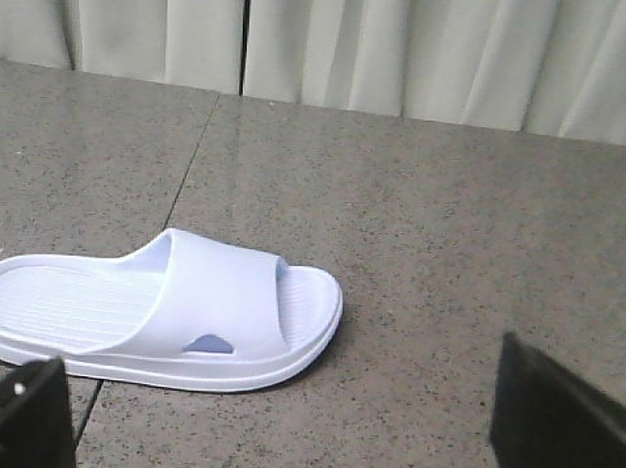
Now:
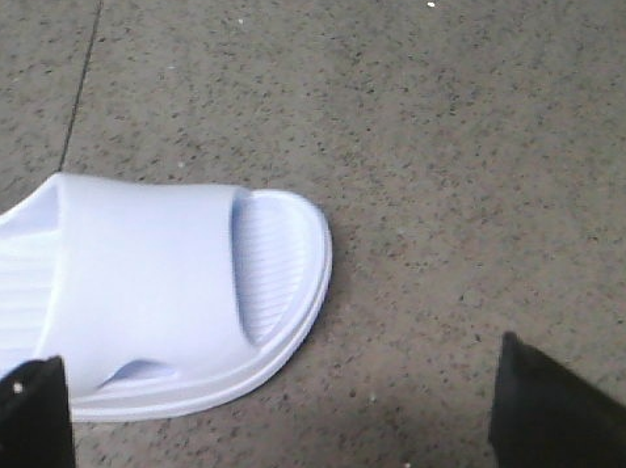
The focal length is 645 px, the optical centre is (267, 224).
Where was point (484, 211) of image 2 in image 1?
[451, 308]
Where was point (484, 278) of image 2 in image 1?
[450, 344]
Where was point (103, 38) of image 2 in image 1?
[188, 186]
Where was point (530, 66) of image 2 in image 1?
[484, 232]
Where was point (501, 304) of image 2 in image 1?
[463, 360]
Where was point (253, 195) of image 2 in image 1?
[290, 268]
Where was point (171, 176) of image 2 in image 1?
hidden
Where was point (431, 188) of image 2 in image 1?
[413, 290]
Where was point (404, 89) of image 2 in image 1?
[395, 235]
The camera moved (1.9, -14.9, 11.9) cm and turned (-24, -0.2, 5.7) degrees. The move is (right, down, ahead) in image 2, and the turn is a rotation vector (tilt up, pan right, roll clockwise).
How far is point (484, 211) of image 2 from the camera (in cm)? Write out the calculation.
Same point in image 1: (451, 308)
Lens distortion: small
Without the rotation = (451, 308) rotated by (24, 0.2, -5.7) degrees = (455, 12)
Parallax in y = 12 - 211 = -199 px
Pixels from centre = 12 - 224 = -212 px
Depth = (focal length * move down - pixels from centre * move ahead) / parallax = (645 * (-14.9) - (-212) * 11.9) / (-199) = (-9610.5 - (-2522.8)) / (-199) = -7087.7 / (-199) = 35.6 cm
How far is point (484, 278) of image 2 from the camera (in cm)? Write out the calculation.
Same point in image 1: (450, 344)
Lens distortion: small
Without the rotation = (450, 344) rotated by (24, 0.2, -5.7) degrees = (453, 50)
Parallax in y = 50 - 278 = -228 px
Pixels from centre = 50 - 224 = -174 px
Depth = (focal length * move down - pixels from centre * move ahead) / parallax = (645 * (-14.9) - (-174) * 11.9) / (-228) = (-9610.5 - (-2070.6)) / (-228) = -7539.9 / (-228) = 33.1 cm
